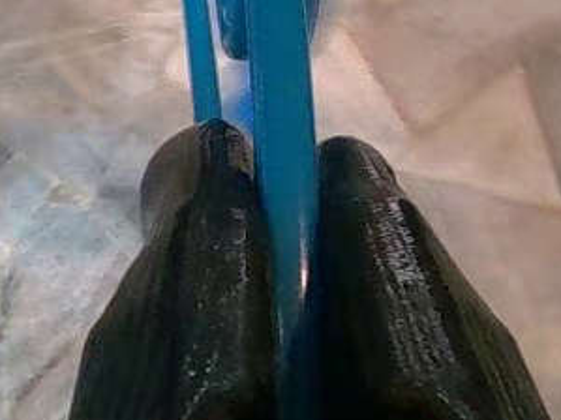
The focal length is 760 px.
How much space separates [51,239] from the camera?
75.6 cm

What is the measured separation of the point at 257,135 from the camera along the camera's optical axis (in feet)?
0.261

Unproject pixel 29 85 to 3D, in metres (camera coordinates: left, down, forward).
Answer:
(0.285, -0.141, 0.826)

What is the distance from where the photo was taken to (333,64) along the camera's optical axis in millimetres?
835

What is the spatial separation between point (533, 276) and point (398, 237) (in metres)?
0.708

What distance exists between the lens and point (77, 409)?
0.060 m

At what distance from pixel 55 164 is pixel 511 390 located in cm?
77.3

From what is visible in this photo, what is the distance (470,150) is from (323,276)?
0.751 metres

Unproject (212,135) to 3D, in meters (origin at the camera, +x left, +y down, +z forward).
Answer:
(0.008, -0.008, 0.086)

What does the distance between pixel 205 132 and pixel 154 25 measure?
2.644 ft

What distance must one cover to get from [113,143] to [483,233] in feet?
1.274

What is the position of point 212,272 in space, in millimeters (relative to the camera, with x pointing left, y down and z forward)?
(6, 5, 64)

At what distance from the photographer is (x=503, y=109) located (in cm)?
81.5

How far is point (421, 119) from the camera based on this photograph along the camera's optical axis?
2.659 ft

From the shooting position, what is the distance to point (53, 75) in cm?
83.1

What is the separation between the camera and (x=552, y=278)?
0.740 m

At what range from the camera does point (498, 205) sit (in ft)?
2.530

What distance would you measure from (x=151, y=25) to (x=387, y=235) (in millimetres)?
827
